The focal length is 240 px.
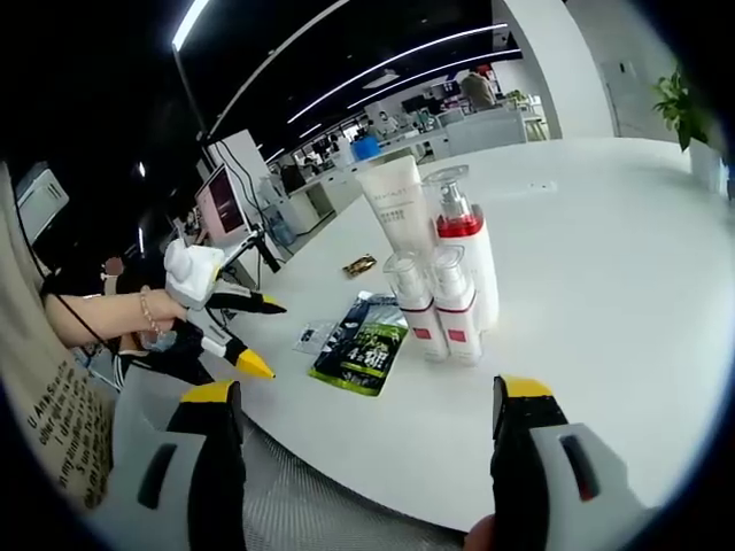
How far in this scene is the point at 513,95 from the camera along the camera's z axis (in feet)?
9.00

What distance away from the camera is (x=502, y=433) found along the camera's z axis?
64 mm

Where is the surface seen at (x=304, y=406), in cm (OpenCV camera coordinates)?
(-7.2, 15.7, 24.9)

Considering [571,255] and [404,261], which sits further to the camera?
[571,255]

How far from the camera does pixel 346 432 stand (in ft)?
0.66

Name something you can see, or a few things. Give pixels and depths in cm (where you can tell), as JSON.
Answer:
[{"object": "counter", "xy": [597, 263]}, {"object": "bottles", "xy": [442, 287], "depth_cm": 16.6}]

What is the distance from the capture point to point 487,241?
0.18 metres

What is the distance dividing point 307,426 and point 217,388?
7.28 inches

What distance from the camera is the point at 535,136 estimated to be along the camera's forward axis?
1.70 m

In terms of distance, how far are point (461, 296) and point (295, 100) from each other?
4.91 metres

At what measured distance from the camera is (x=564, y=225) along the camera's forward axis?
285mm

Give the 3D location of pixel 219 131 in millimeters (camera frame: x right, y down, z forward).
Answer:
(-2603, -2546, 3168)

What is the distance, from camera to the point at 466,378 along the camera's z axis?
197 mm

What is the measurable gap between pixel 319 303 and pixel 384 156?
2.69 m

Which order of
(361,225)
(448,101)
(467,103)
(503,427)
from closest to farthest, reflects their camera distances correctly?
1. (503,427)
2. (361,225)
3. (467,103)
4. (448,101)

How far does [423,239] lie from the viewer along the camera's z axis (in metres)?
0.21

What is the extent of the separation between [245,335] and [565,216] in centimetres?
65.9

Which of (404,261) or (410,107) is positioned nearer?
(404,261)
